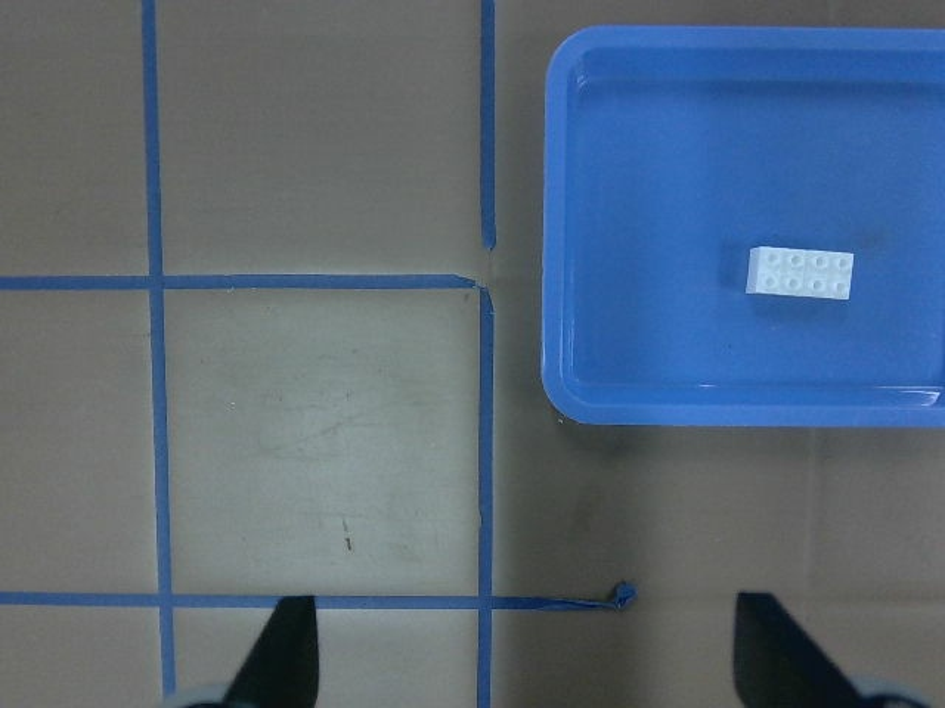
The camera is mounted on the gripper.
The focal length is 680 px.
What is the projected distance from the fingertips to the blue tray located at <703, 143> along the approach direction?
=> 343 millimeters
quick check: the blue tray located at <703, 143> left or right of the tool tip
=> Right
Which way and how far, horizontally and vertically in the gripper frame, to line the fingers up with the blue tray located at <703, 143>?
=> 148 millimeters to the right / 173 millimeters up
